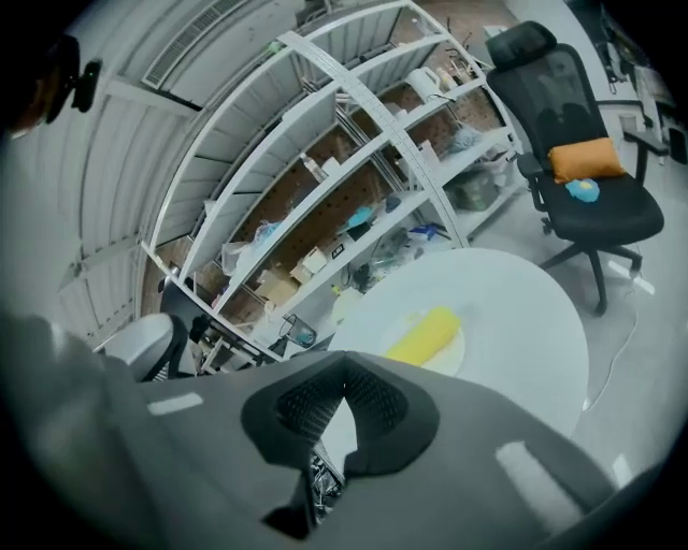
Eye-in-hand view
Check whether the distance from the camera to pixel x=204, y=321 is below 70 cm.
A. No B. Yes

A

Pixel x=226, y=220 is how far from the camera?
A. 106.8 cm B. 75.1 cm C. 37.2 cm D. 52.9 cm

A

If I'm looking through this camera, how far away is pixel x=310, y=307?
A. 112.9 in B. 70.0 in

B

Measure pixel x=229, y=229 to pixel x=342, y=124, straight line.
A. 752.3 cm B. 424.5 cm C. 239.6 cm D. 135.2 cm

D

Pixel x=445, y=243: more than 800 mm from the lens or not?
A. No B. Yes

B

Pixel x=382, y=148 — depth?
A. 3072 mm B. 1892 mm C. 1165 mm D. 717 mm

C

